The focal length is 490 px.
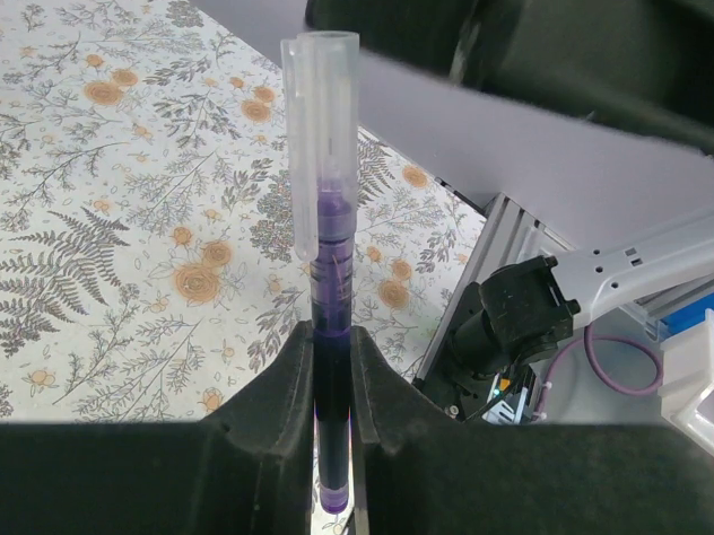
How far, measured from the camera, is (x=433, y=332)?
0.560 metres

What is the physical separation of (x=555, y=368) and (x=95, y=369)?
0.514 m

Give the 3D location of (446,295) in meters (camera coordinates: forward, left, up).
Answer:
(0.603, -0.110, -0.034)

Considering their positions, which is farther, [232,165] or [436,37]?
[232,165]

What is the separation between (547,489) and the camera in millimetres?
33

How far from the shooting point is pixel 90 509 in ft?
0.100

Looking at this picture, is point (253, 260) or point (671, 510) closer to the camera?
point (671, 510)

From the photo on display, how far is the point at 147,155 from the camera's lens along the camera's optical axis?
1.723 ft

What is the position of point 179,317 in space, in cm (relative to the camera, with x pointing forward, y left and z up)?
(44.0, 16.3, -4.6)

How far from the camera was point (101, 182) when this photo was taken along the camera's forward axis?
0.482m

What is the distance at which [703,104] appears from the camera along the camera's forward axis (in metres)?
0.113

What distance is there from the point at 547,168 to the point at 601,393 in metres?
0.325

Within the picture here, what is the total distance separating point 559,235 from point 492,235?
14.7 centimetres

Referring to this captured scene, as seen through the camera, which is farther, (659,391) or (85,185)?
(659,391)

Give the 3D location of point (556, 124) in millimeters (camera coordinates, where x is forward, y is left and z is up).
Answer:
(682, -277, 198)

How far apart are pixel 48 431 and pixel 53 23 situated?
70.9cm

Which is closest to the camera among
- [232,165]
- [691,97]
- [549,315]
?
[691,97]

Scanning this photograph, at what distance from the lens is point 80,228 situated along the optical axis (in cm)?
44.5

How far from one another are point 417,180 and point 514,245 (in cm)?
17.0

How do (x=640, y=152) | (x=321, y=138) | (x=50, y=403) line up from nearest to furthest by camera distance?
(x=321, y=138), (x=50, y=403), (x=640, y=152)

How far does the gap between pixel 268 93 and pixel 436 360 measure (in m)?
0.425

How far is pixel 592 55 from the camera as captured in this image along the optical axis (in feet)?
0.288

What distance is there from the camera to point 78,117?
0.512 m
